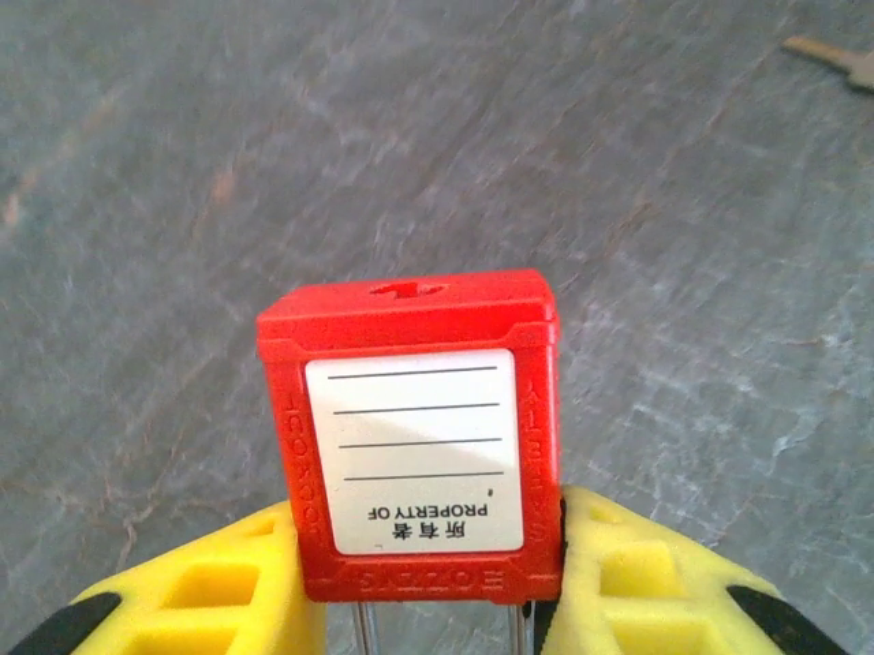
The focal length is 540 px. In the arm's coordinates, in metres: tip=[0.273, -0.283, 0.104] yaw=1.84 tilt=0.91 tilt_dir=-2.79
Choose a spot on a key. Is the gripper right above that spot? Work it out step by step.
Key: pixel (848, 62)
Going straight down, the gripper lands at: (437, 527)
Offset right in the image: about 0.171 m
Offset up in the image: about 0.196 m
Image right, in the arm's axes = (cos(yaw), sin(yaw)) = (cos(1.84), sin(1.84)) = (-0.266, 0.964)
Image up, in the arm's axes = (-sin(yaw), cos(yaw)) = (-0.964, -0.266)
Move = offset right * image right + offset up * image up = 0.171 * (-0.266, 0.964) + 0.196 * (-0.964, -0.266) = (-0.234, 0.113) m
Target = tip + move = (0.273, -0.283) + (-0.234, 0.113) = (0.039, -0.170) m
Length of the move = sqrt((-0.234)^2 + 0.113^2) = 0.260 m
Lined up (within 0.02 m)? 0.260 >= 0.02, so no
